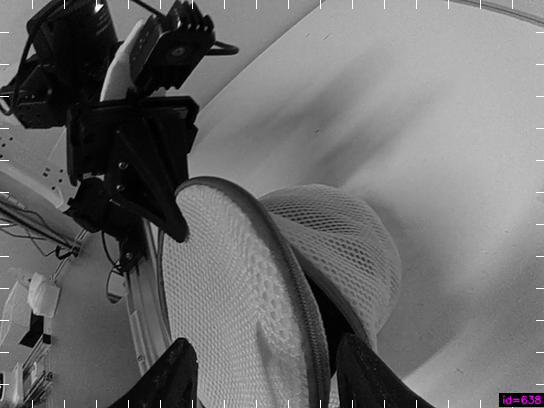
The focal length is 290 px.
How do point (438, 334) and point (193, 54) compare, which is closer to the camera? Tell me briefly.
Point (193, 54) is nearer the lens.
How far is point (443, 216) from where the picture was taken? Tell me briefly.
247 mm from the camera.
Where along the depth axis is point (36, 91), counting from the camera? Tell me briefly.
Maybe 198 mm.
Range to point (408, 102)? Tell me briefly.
Point (408, 102) sits about 330 mm away.
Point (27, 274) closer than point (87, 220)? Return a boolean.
False
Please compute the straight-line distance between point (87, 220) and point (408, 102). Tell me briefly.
That's roughly 538 mm.
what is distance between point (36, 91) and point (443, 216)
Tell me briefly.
Estimated: 404 mm.
